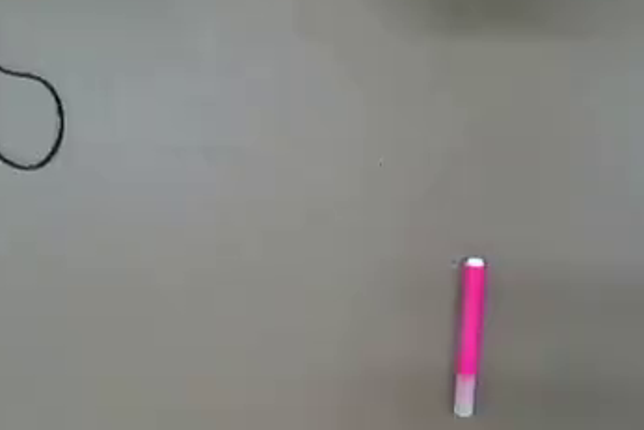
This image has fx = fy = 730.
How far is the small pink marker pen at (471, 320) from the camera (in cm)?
61.0
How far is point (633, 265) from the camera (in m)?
0.591
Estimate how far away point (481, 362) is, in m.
0.606
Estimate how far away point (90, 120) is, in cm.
59.1
